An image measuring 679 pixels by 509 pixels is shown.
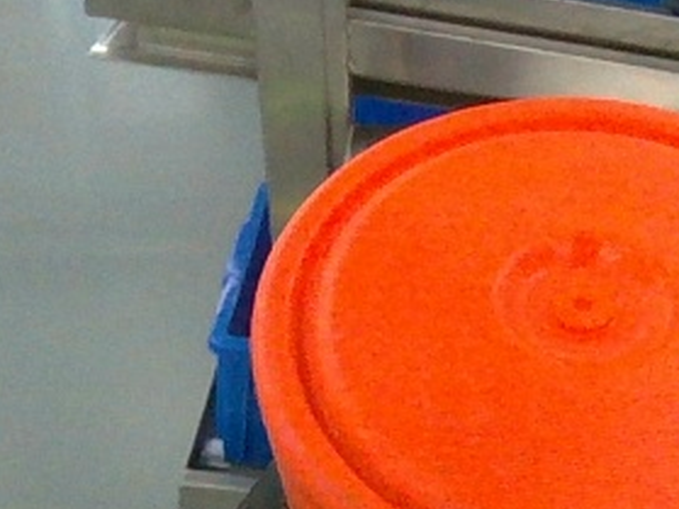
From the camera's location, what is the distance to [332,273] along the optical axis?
0.072 m

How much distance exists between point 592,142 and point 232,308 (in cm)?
93.2

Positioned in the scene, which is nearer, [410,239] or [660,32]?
[410,239]

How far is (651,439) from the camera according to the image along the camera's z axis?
0.206 ft

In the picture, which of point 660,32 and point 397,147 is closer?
point 397,147

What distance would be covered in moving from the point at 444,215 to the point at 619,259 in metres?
0.014

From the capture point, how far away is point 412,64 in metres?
0.716

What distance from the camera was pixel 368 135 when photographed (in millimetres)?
716

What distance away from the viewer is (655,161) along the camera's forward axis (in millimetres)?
75

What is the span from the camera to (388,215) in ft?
0.246

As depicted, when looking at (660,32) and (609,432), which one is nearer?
(609,432)

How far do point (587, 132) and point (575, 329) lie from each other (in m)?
0.019

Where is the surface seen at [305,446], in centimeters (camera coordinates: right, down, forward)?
(-0.2, 1.3, 6.5)

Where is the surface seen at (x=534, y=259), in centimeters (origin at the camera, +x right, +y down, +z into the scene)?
(1.4, 0.0, 7.1)

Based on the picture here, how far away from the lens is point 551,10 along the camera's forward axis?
72.3cm

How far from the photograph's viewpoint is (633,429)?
2.48 inches

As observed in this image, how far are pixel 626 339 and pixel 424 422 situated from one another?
1.5cm

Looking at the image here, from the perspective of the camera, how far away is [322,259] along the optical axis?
2.88 inches

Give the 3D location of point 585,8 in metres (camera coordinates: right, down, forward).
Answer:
(0.183, -0.185, 0.720)
